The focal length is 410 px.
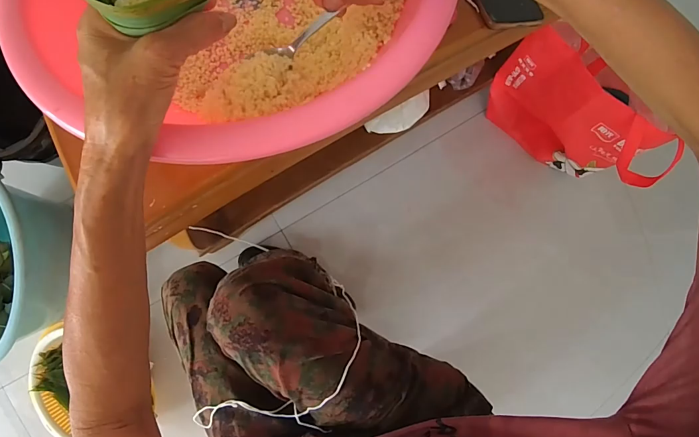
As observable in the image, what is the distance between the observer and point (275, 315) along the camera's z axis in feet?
1.179

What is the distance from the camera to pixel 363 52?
281 mm

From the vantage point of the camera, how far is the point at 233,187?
0.346m

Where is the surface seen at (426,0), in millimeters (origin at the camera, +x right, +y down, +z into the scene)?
(59, -145, 247)

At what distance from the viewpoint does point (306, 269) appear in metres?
0.446

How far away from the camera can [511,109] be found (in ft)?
2.481

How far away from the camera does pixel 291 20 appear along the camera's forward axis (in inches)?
13.11

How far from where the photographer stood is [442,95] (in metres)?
0.734

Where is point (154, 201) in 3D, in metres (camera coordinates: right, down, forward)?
(-0.162, -0.015, 0.314)

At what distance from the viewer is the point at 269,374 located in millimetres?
365

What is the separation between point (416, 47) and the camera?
0.248 meters

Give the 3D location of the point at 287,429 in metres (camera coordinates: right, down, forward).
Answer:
(-0.061, 0.239, 0.417)
